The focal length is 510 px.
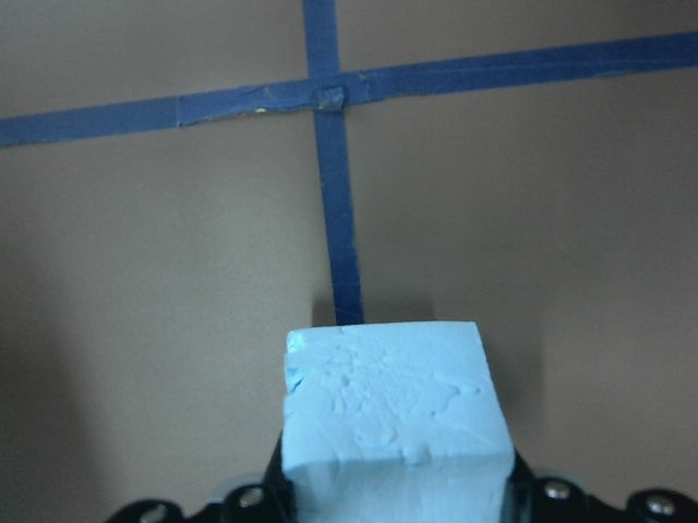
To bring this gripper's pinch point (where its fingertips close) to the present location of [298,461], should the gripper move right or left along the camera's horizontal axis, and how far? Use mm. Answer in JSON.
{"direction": "left", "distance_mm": 24}

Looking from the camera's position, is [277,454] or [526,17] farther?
[526,17]

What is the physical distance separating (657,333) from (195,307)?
16.2 centimetres

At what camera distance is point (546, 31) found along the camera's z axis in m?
0.153

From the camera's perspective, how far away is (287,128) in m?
0.166

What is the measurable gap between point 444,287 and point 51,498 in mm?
187

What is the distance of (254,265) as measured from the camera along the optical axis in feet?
0.588

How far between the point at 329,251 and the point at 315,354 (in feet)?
0.143

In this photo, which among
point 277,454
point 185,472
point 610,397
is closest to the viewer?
point 277,454

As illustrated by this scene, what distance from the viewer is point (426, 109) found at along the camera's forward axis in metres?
0.161

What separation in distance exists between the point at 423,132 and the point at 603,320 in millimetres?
89

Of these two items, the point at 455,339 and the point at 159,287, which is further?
the point at 159,287

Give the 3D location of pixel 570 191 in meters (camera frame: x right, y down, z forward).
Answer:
(0.071, -0.023, 0.164)

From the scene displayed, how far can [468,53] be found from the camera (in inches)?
6.14

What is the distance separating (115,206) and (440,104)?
0.382ft

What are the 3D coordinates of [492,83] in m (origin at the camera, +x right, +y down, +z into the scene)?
(0.044, -0.055, 0.158)

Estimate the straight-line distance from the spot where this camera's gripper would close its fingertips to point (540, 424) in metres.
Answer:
0.063

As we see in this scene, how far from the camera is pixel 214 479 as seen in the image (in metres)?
0.204

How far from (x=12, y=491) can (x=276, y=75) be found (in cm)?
20.5

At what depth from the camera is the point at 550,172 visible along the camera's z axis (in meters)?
0.163

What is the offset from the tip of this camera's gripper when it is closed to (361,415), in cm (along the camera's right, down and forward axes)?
(-0.9, -1.9, -3.4)

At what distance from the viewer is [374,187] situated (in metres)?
0.169

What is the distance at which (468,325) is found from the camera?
0.158 metres

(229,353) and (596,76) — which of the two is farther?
(229,353)

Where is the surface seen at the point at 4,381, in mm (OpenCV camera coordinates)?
(-138, 48, 200)

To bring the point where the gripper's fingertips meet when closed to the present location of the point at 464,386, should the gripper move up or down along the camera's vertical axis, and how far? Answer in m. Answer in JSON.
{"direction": "up", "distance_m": 0.025}

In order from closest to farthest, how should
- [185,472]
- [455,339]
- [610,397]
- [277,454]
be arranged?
1. [277,454]
2. [455,339]
3. [610,397]
4. [185,472]
